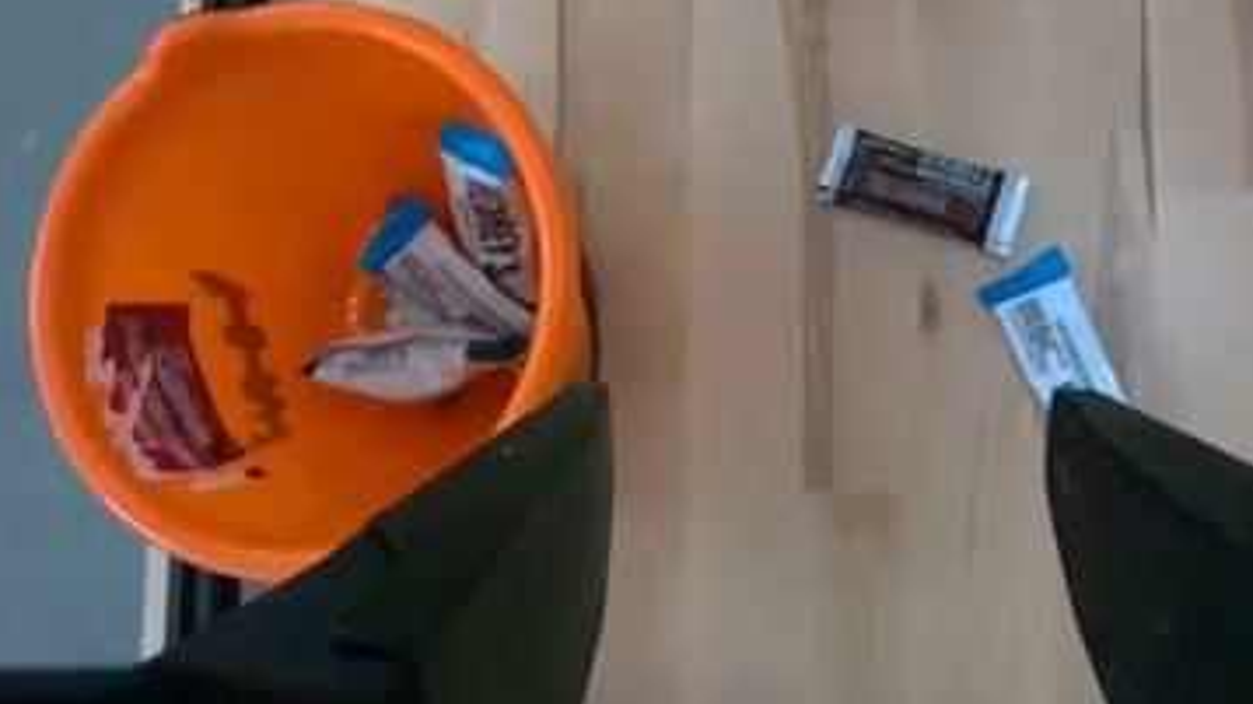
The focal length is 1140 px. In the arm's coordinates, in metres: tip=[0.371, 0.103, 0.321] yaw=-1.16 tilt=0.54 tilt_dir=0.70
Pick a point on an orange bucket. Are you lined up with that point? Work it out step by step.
Orange bucket: pixel (281, 281)
Where the gripper would land: (908, 435)
Offset right in the picture ~ -0.231 m
Offset up in the picture ~ 0.057 m
Picture right, in the arm's axes = (cos(yaw), sin(yaw)) = (cos(-1.16), sin(-1.16)) = (0.399, -0.917)
Picture up, in the arm's axes = (-sin(yaw), cos(yaw)) = (0.917, 0.399)
Move = offset right * picture right + offset up * picture up = -0.231 * (0.399, -0.917) + 0.057 * (0.917, 0.399) = (-0.040, 0.235) m
Goal = tip + move = (0.371, 0.103) + (-0.040, 0.235) = (0.331, 0.338) m
Distance to move = sqrt((-0.040)**2 + 0.235**2) = 0.238 m
Lined up (within 0.02 m)? 0.238 >= 0.02, so no
